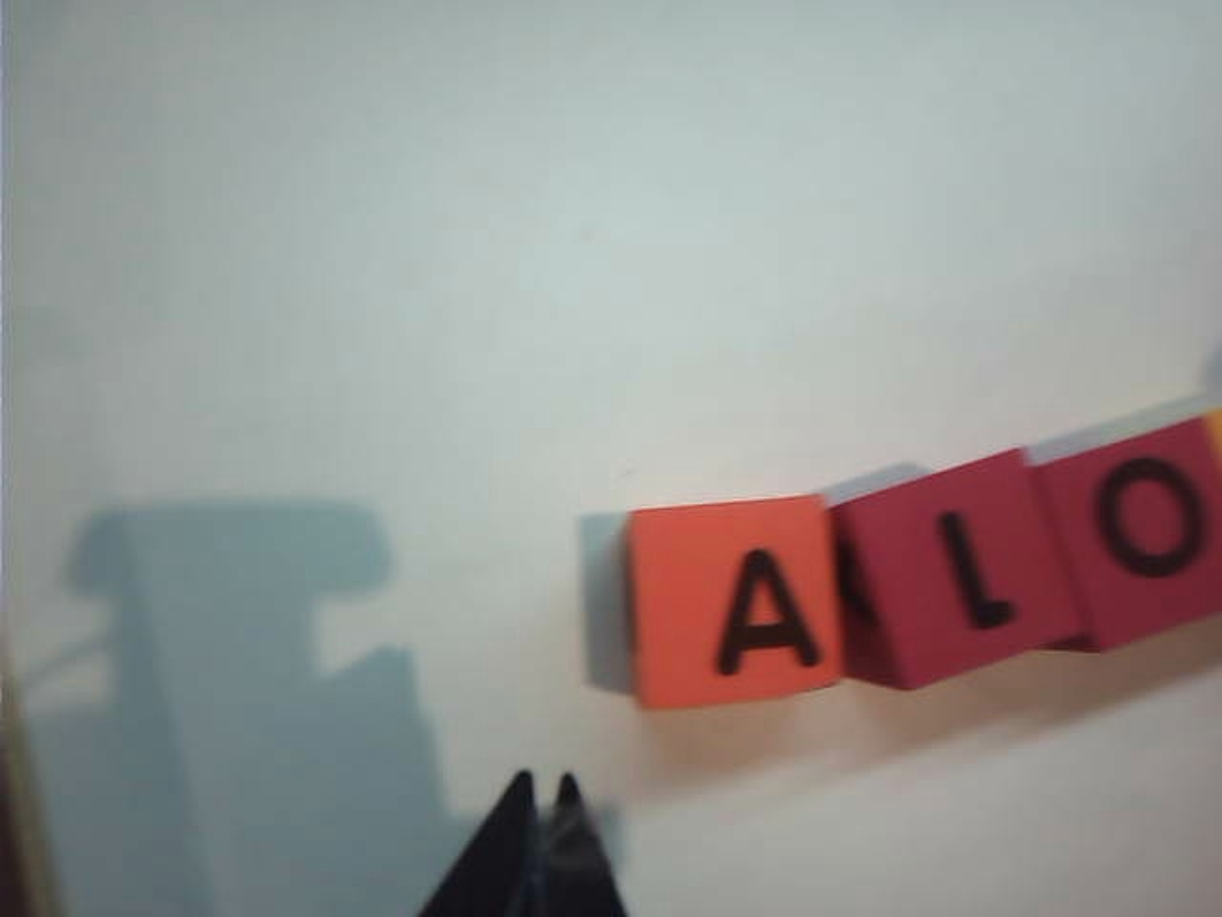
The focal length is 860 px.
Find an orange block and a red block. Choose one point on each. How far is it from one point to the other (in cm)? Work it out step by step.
Orange block: at (736, 621), depth: about 22.3 cm
Red block: at (951, 574), depth: about 22.8 cm
Gap across the image: about 5.8 cm
Depth gap = 22.8 - 22.3 = 0.5 cm
Total distance = sqrt(gap across the image^2 + depth gap^2) = sqrt(5.8^2 + 0.5^2) = 5.8 cm
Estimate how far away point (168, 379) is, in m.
0.281
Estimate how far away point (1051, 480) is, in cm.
23.3
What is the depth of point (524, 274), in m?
0.292
